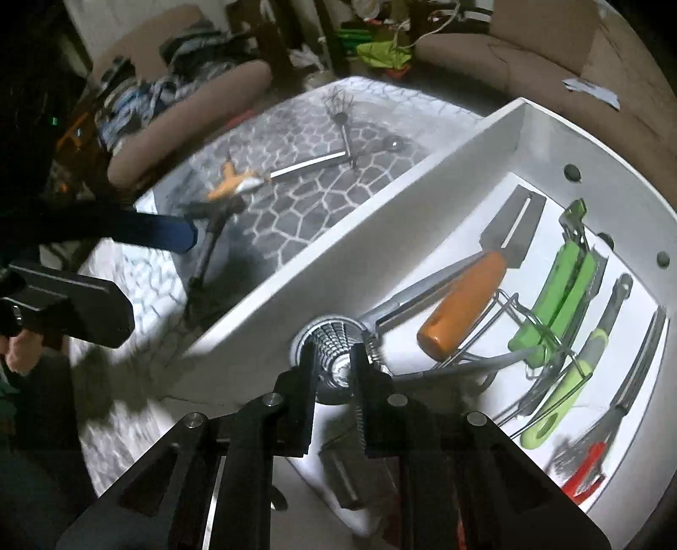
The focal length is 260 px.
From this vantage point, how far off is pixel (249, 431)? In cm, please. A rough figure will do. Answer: 6 cm
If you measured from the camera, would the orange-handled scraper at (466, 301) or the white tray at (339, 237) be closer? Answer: the white tray
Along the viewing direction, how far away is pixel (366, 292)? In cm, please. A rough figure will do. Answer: 18 cm
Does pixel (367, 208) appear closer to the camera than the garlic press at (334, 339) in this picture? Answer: yes
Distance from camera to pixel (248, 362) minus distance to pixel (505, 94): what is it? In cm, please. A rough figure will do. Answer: -38 cm
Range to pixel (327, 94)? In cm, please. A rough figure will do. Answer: 41 cm
